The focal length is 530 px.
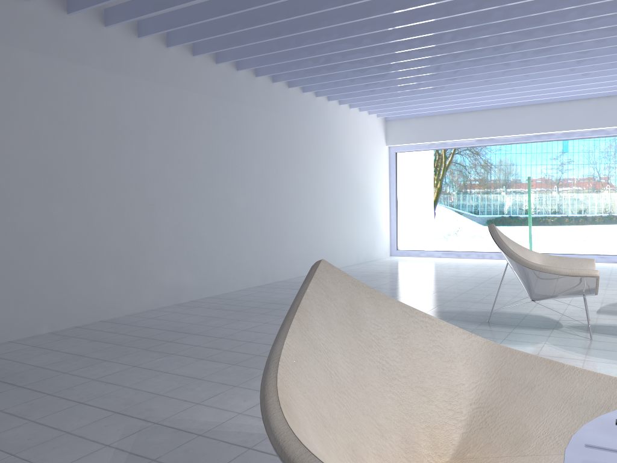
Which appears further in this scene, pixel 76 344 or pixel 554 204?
pixel 554 204

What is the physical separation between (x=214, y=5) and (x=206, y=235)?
227 cm

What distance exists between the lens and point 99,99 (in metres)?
4.44

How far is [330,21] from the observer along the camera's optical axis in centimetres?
456

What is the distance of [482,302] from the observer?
4967 millimetres

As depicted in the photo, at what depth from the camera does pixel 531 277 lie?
3.65 m

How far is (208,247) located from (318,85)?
9.20 feet

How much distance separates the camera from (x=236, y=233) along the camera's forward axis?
5985 millimetres

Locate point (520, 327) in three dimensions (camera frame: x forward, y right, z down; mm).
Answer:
(3933, 1559, 703)

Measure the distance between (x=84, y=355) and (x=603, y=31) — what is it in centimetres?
524

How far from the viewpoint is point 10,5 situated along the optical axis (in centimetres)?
380

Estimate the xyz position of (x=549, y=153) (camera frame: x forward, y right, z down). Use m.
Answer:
(9.85, 4.45, -1.44)

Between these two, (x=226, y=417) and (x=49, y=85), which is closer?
(x=226, y=417)

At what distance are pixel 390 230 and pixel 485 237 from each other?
2.12 metres

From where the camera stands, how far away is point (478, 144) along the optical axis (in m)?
8.90

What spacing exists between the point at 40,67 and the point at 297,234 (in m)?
3.81

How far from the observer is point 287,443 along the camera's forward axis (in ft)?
3.11

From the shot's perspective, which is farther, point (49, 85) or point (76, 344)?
point (49, 85)

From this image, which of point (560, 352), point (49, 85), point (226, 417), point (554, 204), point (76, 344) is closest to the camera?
point (226, 417)

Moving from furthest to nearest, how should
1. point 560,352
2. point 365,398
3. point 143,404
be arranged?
1. point 560,352
2. point 143,404
3. point 365,398

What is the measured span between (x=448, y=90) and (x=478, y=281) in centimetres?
264

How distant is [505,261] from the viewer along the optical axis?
8.54m

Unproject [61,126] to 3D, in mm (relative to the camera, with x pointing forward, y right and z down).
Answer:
(4148, -1915, -816)
